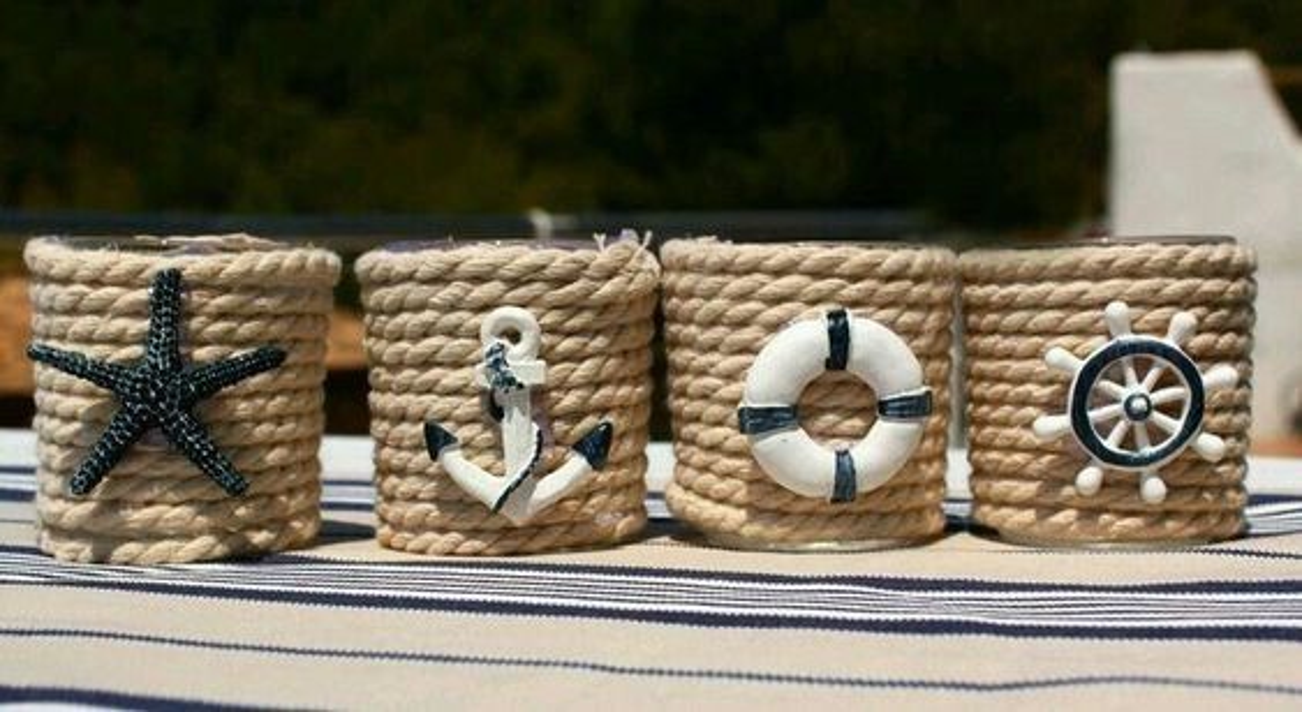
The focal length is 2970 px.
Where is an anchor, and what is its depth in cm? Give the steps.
Position in the image: (516, 426)
Endpoints: (500, 308), (530, 518)
Span in pixels = √((530 - 500)² + (518 - 308)²) = 212 px
Physical span ≈ 5.5 cm
Depth = focal length × physical span / span in pixels = 2970 × 5.5 / 212 = 77.1 cm
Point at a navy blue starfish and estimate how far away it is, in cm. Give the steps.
Position in the image: (160, 394)
Endpoints: (70, 481), (276, 347)
Span in pixels = √((276 - 70)² + (481 - 347)²) = 246 px
Physical span ≈ 6.2 cm
Depth = focal length × physical span / span in pixels = 2970 × 6.2 / 246 = 74.9 cm
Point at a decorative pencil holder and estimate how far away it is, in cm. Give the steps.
Position in the image: (176, 396)
Endpoints: (158, 562), (195, 239)
Span in pixels = √((195 - 158)² + (562 - 239)²) = 325 px
Physical span ≈ 8.3 cm
Depth = focal length × physical span / span in pixels = 2970 × 8.3 / 325 = 75.8 cm
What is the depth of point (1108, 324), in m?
0.764
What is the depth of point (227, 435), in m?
0.764
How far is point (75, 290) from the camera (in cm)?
75.9
